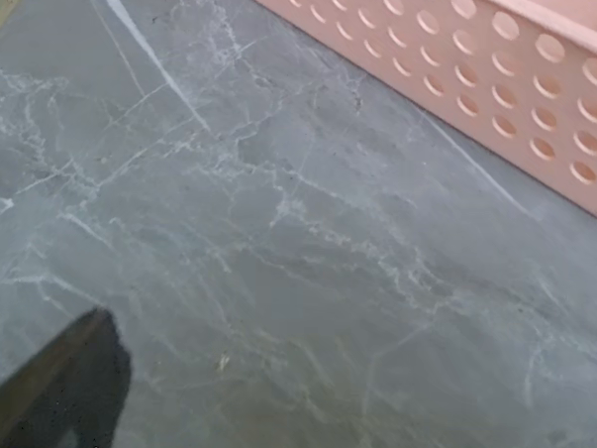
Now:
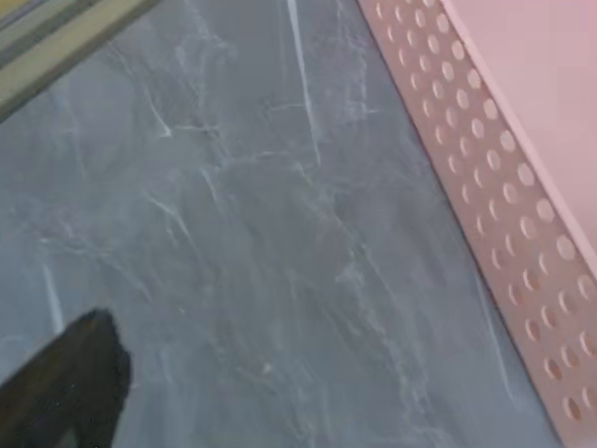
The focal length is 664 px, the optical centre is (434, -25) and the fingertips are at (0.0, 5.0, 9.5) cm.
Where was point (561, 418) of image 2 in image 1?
[580, 190]
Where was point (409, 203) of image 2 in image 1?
[327, 103]
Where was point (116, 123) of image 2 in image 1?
out of view
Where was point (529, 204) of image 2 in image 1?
[448, 13]
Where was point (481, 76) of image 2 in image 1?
out of view
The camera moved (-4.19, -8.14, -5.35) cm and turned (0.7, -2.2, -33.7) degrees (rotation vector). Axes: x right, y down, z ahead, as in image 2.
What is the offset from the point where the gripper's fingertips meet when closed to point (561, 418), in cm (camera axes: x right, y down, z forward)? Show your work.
Same point in image 1: (580, 190)
Lens distortion: small, but non-square pixels can throw off triangulation
Depth by eye ≈ 27.2 cm
Right of the camera ≈ 5.2 cm
Down from the camera ≈ 17.0 cm
Offset = (right, down, depth) − fingertips = (5.2, 17.0, 27.2) − (0.0, 5.0, 9.5) = (5.2, 12.0, 17.7) cm
Would closing now pinch that exact spot? no
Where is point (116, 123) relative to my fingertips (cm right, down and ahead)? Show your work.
Same point in image 1: out of view, so can't triangulate
Depth by eye ≈ 29.0 cm
Right of the camera ≈ -13.9 cm
Down from the camera ≈ 6.1 cm
Offset = (right, down, depth) − fingertips = (-13.9, 6.1, 29.0) − (0.0, 5.0, 9.5) = (-13.9, 1.1, 19.5) cm
Would closing now pinch that exact spot? no
